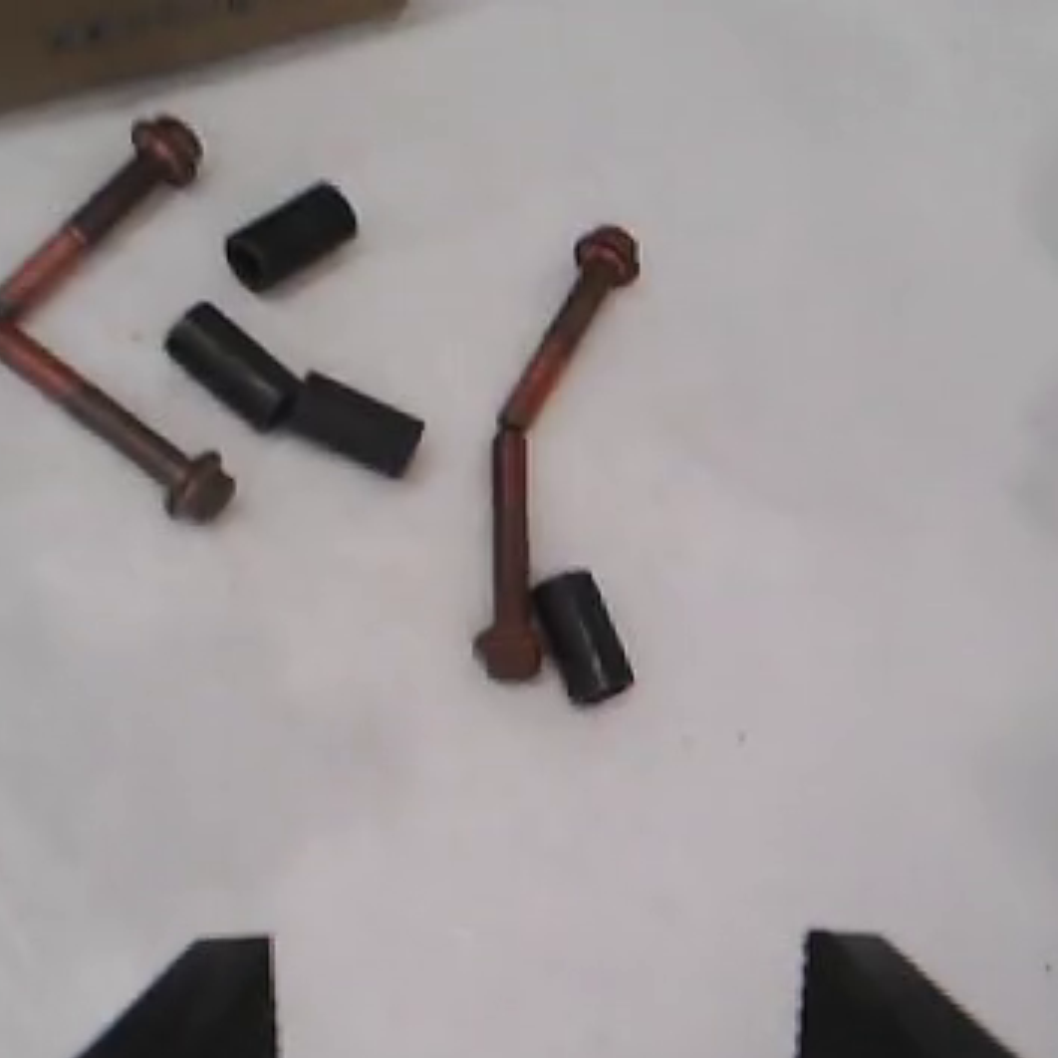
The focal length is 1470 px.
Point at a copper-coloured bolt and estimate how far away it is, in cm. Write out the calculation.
Position in the image: (165, 141)
Edges: (31, 310), (185, 127)
Span in the image = sqrt((185 - 31)^2 + (310 - 127)^2) = 239 px
Actual span ≈ 6.7 cm
Distance from the camera = focal length * actual span / span in the image = 1470 * 6.7 / 239 = 41.2 cm
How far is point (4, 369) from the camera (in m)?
0.383
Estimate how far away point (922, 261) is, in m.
0.499
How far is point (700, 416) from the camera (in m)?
0.449
